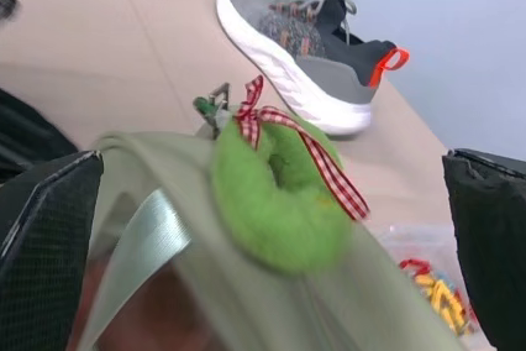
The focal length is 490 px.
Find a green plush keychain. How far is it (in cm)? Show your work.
Position in the image: (279, 194)
Endpoints: (219, 133), (343, 245)
Size in pixels = sqrt((343 - 219)^2 + (245 - 133)^2) = 167 px
Actual size ≈ 6.0 cm
Depth = focal length * actual size / size in pixels = 490 * 6.0 / 167 = 17.6 cm
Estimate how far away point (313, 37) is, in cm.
51.3
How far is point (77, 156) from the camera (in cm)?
9.6
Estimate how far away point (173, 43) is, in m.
0.52
